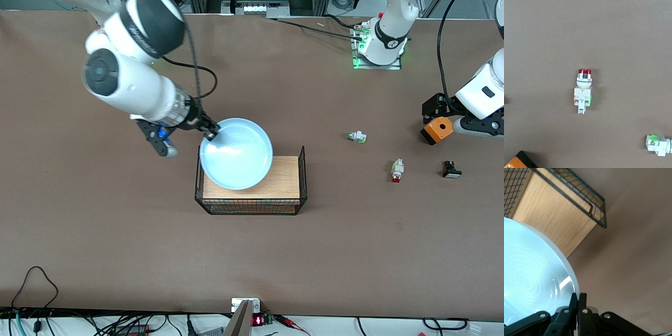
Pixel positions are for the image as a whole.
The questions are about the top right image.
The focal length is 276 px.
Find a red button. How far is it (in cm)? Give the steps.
Position in the image: (583, 91)
Endpoints: (583, 69), (583, 113)
Apparent size = 113 - 69 = 44 px
Actual size: about 8.4 cm
Depth = focal length * actual size / apparent size = 276 * 8.4 / 44 = 52.7 cm
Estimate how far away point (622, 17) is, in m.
0.515
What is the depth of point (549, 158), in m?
0.569
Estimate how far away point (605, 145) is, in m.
0.561
